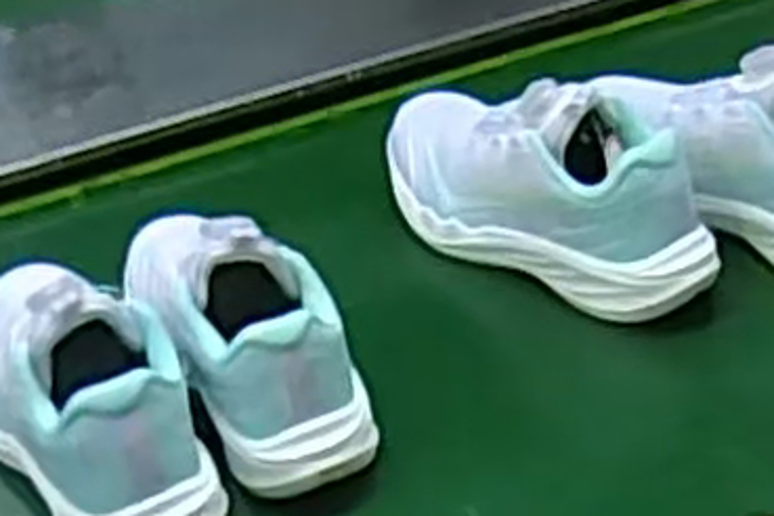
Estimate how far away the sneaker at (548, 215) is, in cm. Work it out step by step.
Edge pixels: (390, 125), (721, 263)
Actual size across the view ≈ 21.3 cm
Size in the image = √((721 − 390)² + (263 − 125)²) = 359 px
Focal length ≈ 1460 px
Depth = focal length × actual size ÷ size in the image = 1460 × 21.3 ÷ 359 = 86.6 cm
